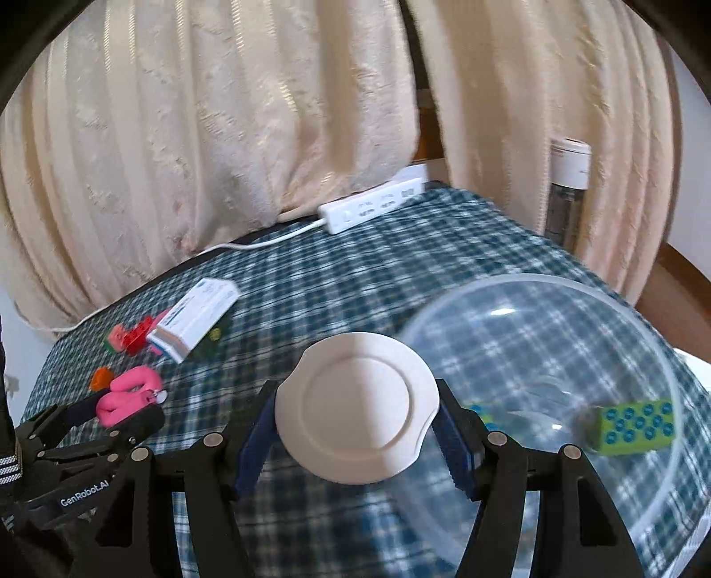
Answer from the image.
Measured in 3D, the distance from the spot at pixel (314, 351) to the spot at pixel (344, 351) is 13 mm.
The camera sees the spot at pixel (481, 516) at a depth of 46 mm.
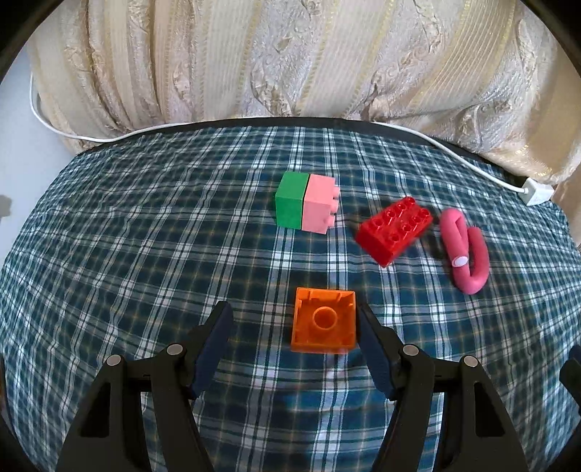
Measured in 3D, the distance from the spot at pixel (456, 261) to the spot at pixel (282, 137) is 238 mm.
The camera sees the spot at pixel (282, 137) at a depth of 261 mm.
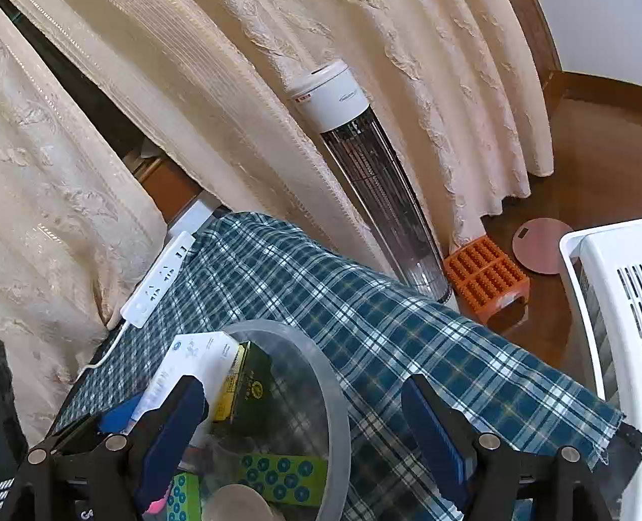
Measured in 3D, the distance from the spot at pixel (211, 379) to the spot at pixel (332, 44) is 710 mm.
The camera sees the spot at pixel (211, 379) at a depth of 189 mm.
